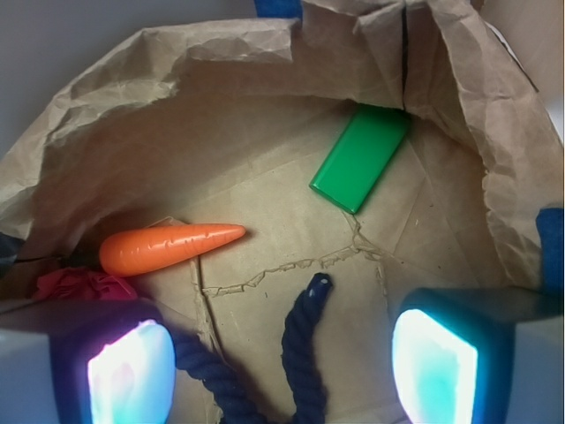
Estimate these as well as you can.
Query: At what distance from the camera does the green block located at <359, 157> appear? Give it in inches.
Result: Roughly 6.4in.
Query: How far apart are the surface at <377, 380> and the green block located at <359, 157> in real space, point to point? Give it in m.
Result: 0.128m or so.
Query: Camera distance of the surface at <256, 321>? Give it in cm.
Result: I'd estimate 17.9cm.
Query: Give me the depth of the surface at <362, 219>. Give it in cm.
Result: The camera is 17.3cm from the surface at <362, 219>.
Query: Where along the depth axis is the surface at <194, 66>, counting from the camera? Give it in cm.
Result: Somewhere near 11.1cm.
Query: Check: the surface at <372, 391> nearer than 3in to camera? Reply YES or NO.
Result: NO
